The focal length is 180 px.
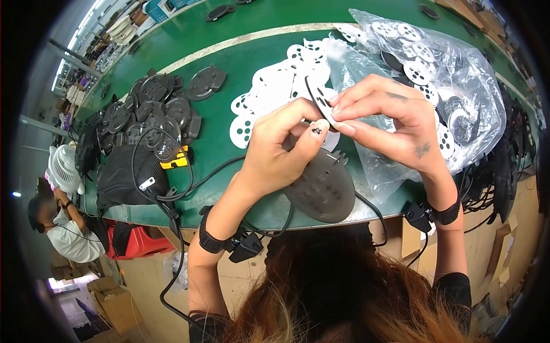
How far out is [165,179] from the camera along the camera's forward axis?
300mm

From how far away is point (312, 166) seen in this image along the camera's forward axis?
166mm

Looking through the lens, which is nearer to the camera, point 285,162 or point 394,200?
point 285,162

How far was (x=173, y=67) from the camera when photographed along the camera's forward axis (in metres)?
0.347

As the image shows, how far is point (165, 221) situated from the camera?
0.300m

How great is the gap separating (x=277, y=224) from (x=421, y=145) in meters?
0.223

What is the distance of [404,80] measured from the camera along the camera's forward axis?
24.9 centimetres

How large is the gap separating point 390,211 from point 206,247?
0.291 m

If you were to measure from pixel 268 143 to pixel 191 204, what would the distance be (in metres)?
0.237

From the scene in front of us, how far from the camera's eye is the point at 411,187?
0.240 m

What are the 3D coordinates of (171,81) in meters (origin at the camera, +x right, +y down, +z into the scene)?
(-0.265, -0.218, 0.313)

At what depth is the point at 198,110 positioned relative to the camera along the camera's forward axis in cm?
31.2

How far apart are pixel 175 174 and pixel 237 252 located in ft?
0.664

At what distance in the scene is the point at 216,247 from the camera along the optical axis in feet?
0.734

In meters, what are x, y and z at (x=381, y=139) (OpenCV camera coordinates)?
(0.079, -0.027, 0.123)

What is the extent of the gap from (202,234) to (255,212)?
0.308ft

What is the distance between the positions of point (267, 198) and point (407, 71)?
1.191 feet

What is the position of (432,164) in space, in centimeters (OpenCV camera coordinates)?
(14.6, -0.8, 12.6)

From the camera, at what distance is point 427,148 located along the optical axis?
11.3cm
